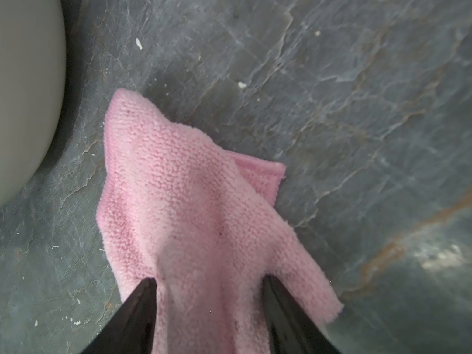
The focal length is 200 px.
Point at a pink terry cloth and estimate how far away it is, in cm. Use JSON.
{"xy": [174, 214], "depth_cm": 9.5}
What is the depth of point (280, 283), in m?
0.086
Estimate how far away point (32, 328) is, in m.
0.256
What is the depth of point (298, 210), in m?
0.097
